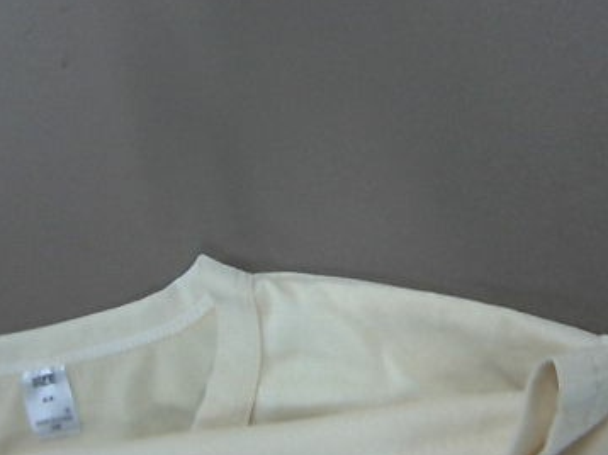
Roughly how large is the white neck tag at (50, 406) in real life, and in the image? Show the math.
True size ~ 2.5 cm
Opposite edges: (41, 369), (57, 435)
Size in pixels = sqrt((57 - 41)**2 + (435 - 369)**2) = 68 px
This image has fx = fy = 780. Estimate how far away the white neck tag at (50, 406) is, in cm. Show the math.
Depth = focal length * true size / size in pixels = 780 * 2.5 / 68 = 28.7 cm
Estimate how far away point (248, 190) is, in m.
0.270
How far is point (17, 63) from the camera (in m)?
0.302
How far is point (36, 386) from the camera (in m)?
0.292
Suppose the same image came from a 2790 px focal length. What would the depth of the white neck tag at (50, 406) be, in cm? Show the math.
Depth = focal length * true size / size in pixels = 2790 * 2.5 / 68 = 102.6 cm
